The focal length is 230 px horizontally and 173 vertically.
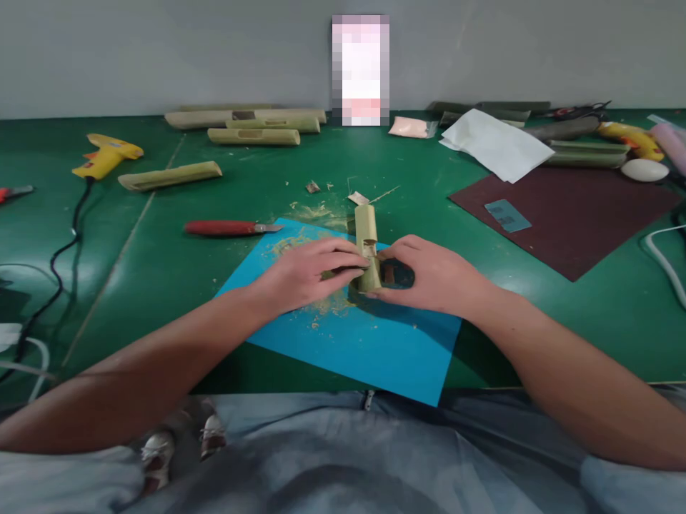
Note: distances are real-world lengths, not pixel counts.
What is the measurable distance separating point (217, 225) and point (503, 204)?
420mm

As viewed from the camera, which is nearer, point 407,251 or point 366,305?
point 407,251

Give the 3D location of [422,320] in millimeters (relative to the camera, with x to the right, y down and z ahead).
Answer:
(96, 101, 261)

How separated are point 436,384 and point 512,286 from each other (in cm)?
17.9

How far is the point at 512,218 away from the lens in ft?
1.020

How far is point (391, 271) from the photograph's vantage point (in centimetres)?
29.0

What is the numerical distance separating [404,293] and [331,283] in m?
0.077

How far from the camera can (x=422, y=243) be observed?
25.0 centimetres

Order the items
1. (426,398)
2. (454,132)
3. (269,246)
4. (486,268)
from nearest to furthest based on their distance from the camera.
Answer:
(426,398)
(486,268)
(269,246)
(454,132)

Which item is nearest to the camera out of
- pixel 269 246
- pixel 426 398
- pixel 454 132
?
pixel 426 398

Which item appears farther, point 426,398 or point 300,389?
point 300,389

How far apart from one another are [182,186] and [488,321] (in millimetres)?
504

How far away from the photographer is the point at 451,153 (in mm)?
382

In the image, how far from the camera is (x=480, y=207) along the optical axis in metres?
0.326

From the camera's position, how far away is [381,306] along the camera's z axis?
0.276 metres

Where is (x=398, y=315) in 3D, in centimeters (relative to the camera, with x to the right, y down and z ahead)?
(6.8, 9.5, 26.8)

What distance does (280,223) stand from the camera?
34.6cm

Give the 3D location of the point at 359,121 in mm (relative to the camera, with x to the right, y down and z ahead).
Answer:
(38, -387, 482)

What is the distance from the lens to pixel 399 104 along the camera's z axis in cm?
43.2

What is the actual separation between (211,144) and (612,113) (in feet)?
2.491

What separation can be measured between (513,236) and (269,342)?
371 millimetres

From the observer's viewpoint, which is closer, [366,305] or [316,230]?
[366,305]

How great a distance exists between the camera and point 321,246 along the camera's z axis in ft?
0.808
